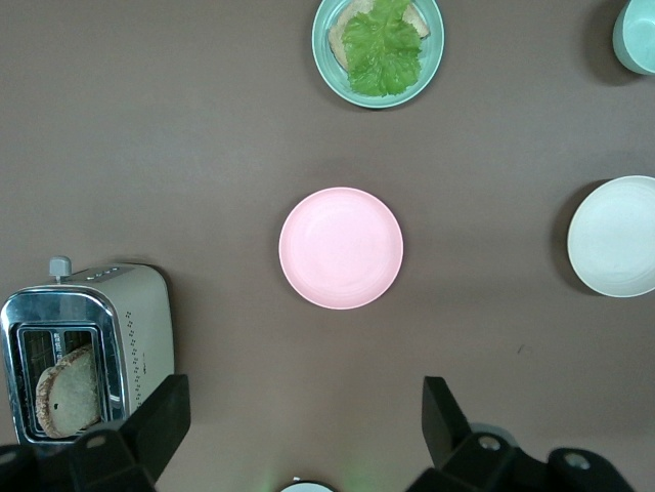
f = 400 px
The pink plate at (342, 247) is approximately 20 centimeters in width.
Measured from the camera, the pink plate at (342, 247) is 66 centimeters away.
